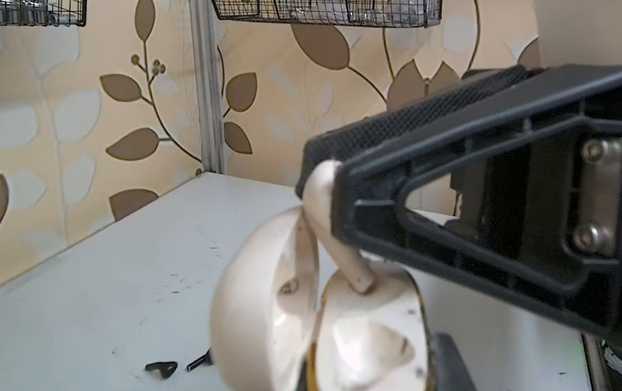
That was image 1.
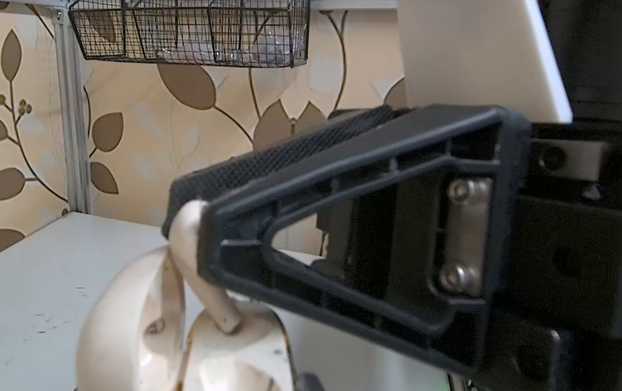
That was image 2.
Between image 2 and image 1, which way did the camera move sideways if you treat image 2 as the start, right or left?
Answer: left
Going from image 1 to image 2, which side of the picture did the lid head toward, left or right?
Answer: left
